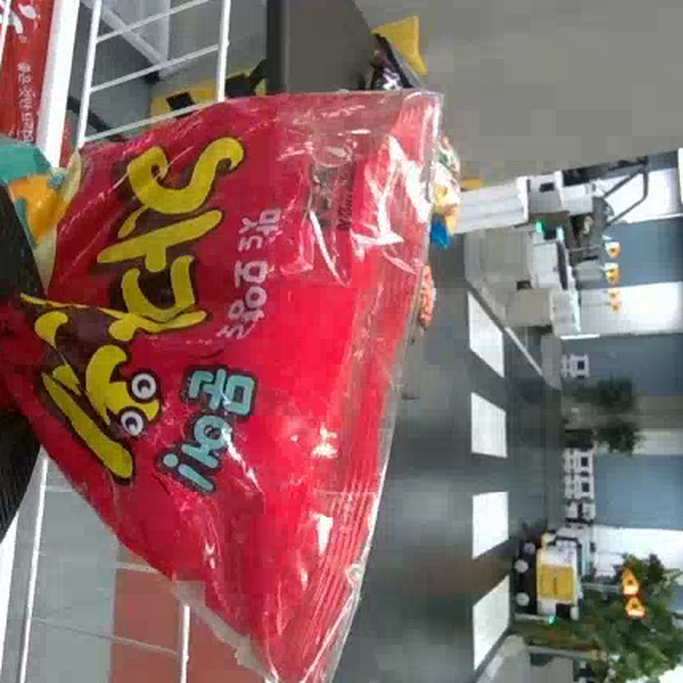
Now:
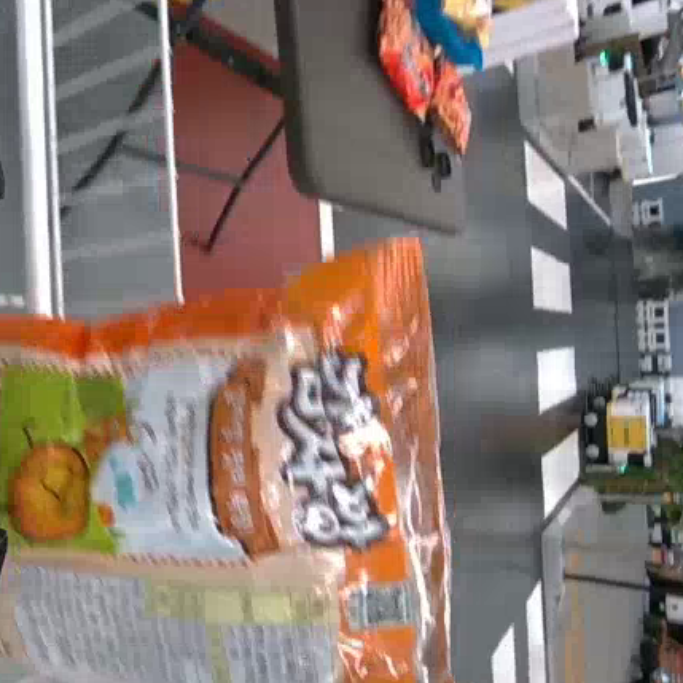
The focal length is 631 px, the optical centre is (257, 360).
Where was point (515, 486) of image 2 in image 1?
[445, 629]
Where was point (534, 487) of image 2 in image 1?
[464, 633]
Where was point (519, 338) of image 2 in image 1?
[457, 480]
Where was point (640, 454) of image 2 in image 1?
[568, 606]
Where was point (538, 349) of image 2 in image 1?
[474, 492]
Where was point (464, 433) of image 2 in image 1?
[399, 578]
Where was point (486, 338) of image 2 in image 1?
[425, 479]
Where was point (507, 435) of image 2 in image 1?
[441, 580]
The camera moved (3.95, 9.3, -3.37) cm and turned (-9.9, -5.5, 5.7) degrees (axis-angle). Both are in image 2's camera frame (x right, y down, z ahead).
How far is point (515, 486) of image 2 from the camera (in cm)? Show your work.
Same point in image 1: (445, 629)
Lens distortion: small
Corrected for the turn = (445, 629) rotated by (9.9, 5.5, -5.7) degrees = (521, 493)
Shift in y = 493 - 486 = 7 px, too small to triangulate
Depth by eye ≈ 442.4 cm
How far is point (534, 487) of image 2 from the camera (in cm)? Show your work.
Same point in image 1: (464, 633)
Lens distortion: small
Corrected for the turn = (464, 633) rotated by (9.9, 5.5, -5.7) degrees = (541, 495)
Shift in y = 495 - 487 = 8 px, too small to triangulate
Depth by eye ≈ 475.9 cm
